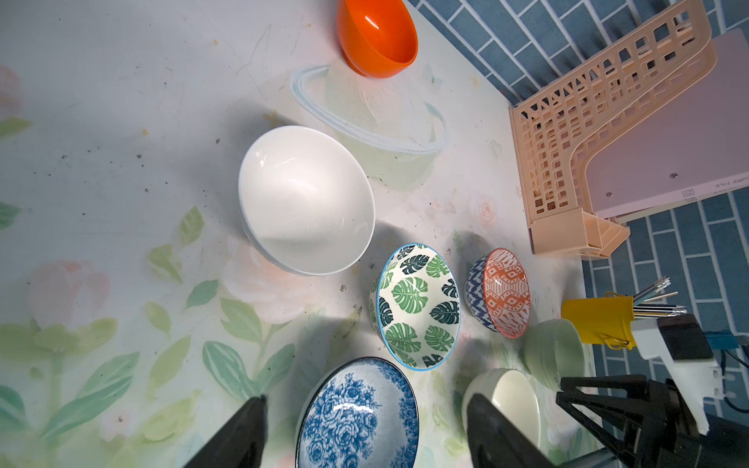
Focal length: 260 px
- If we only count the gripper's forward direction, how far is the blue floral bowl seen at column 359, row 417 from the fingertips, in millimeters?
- 98 mm
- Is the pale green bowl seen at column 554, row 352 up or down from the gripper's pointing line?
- down
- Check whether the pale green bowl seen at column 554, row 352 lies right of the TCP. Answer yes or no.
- yes
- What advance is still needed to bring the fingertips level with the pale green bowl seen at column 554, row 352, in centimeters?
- 23.3 cm
